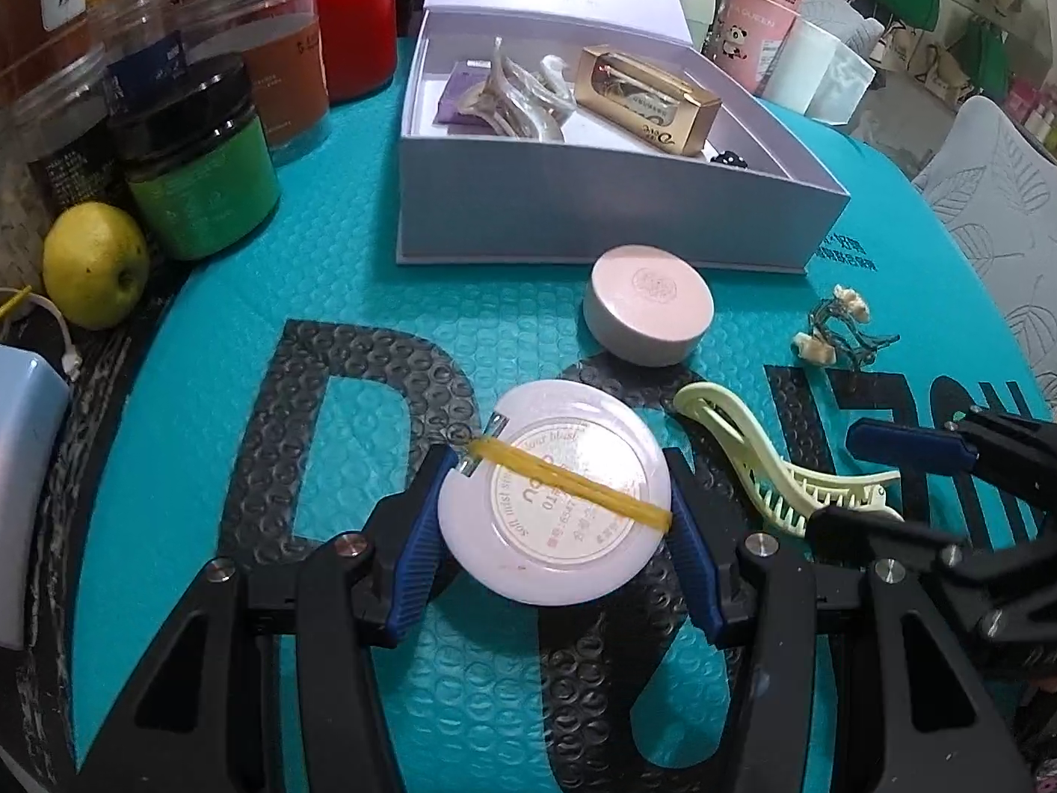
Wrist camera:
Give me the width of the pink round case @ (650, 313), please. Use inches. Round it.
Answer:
2 in
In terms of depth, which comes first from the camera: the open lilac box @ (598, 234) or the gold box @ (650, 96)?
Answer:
the open lilac box
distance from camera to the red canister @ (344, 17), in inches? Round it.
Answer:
9 in
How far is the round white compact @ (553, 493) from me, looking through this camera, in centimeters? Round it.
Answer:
10 cm
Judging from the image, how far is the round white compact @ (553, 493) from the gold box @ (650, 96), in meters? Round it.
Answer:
0.27 m
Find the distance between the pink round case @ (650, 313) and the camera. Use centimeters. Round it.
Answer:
16 cm
